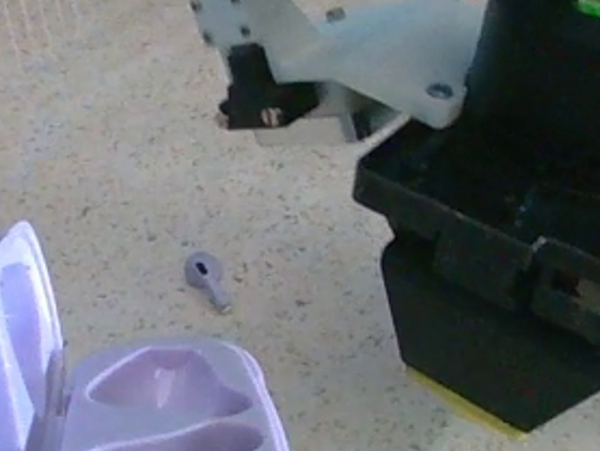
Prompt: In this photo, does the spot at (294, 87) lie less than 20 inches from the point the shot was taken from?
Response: yes

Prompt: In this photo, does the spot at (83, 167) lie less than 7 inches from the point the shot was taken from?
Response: no

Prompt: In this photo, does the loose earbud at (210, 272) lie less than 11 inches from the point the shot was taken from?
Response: no

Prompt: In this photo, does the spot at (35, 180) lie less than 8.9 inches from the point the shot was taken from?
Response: no

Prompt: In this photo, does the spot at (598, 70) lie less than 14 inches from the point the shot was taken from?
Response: yes

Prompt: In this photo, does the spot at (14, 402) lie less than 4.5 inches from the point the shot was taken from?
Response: yes

